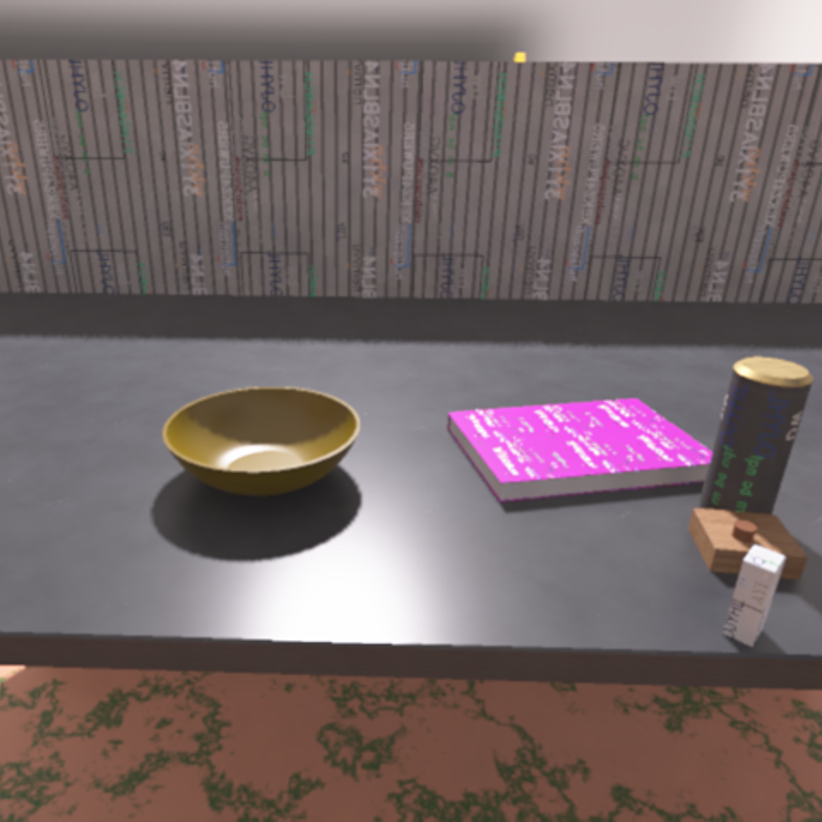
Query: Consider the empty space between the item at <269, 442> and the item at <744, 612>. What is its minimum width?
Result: roughly 29.9 centimeters
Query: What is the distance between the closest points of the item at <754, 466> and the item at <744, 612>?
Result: roughly 11.2 centimeters
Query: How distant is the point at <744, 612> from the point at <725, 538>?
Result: roughly 8.9 centimeters
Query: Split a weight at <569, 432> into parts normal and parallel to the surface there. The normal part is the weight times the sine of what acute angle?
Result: roughly 90°
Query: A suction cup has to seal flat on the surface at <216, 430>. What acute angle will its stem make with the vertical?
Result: roughly 47°
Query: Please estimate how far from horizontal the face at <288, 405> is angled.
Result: roughly 60°
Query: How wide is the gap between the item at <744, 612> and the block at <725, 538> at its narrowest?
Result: roughly 5.0 centimeters
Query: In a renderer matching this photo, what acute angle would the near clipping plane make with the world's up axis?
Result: roughly 24°
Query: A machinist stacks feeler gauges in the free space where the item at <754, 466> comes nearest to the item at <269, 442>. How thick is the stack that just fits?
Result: roughly 29.5 centimeters
